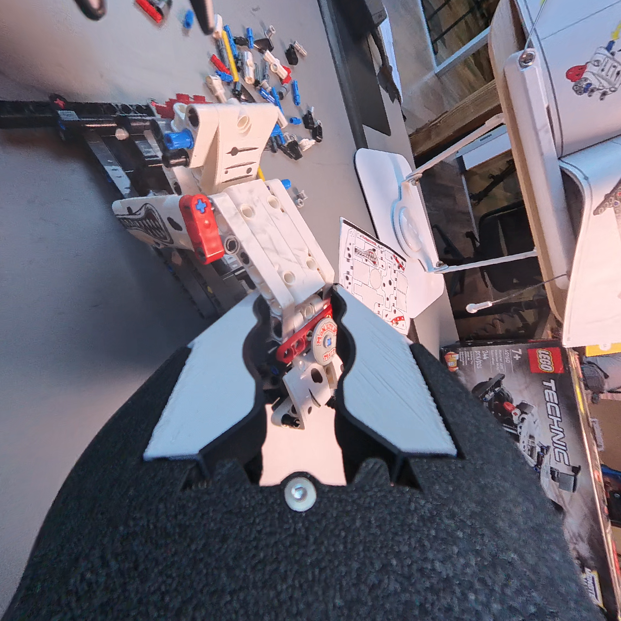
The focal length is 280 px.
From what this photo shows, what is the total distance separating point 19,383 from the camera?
0.384 feet

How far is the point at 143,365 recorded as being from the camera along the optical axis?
151mm

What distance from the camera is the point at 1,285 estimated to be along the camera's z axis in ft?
0.39

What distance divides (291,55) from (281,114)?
7.9 cm

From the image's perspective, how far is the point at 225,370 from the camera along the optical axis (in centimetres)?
8.3

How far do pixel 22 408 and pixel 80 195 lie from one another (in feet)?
0.35

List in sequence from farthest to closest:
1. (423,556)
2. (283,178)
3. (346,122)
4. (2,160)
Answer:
(346,122), (283,178), (2,160), (423,556)

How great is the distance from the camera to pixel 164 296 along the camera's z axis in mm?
165

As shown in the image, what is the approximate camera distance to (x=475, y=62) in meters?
5.07

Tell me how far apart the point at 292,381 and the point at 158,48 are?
0.783 feet

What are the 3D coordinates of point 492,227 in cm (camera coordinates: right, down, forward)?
(128.3, -58.1, 200.6)

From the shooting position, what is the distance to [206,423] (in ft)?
0.22

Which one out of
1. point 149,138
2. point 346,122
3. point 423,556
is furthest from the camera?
point 346,122

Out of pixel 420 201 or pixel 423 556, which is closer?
pixel 423 556

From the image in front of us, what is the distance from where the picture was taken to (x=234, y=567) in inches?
1.64

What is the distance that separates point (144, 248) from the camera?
0.530 ft

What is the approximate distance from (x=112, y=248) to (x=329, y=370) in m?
0.14

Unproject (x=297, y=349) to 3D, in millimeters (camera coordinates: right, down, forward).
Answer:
(-6, 18, 126)

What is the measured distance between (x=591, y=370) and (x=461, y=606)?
1871mm

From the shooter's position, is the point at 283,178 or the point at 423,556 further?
the point at 283,178

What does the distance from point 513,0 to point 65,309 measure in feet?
1.36

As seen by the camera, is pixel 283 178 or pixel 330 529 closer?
pixel 330 529

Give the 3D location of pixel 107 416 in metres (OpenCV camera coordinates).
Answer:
(-0.102, 0.054, 0.136)
